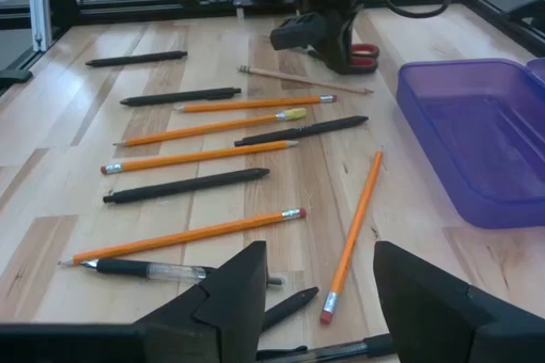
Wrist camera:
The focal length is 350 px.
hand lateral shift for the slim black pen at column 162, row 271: Left: 98 millimetres.
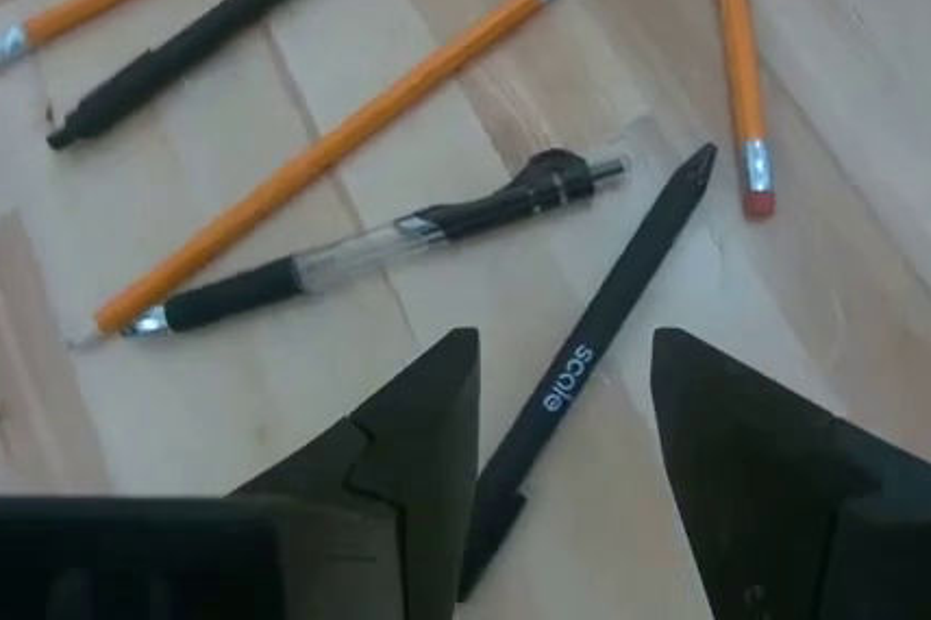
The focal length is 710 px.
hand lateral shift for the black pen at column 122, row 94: Left: 126 millimetres.
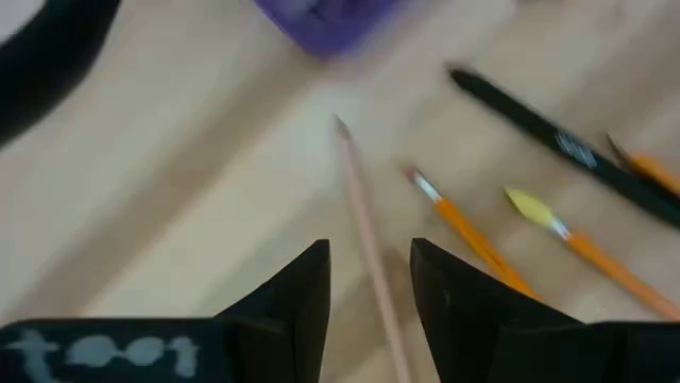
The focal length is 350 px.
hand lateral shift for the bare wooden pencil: Left: 6 millimetres.
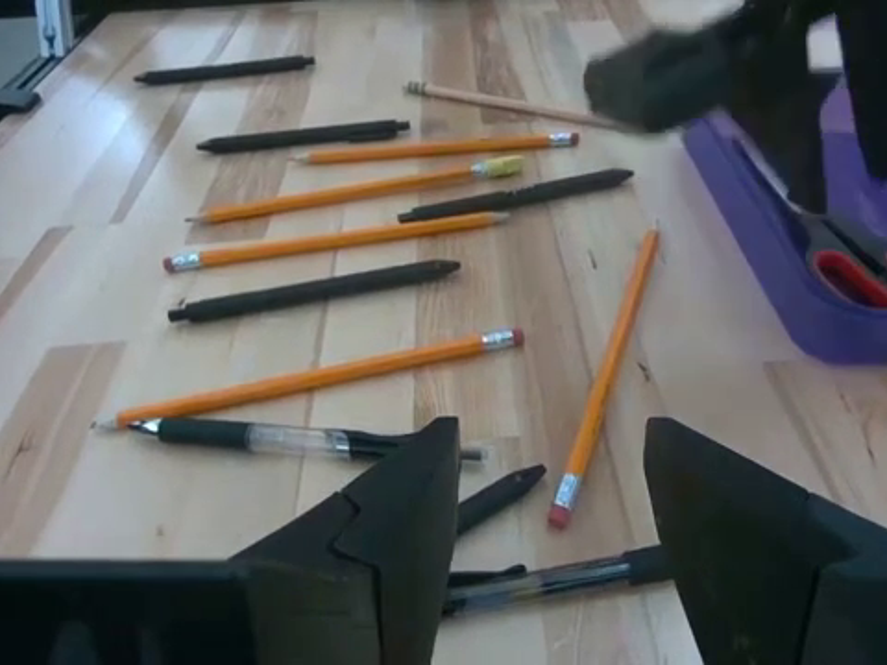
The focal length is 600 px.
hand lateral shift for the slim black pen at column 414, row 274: Left: 53 millimetres.
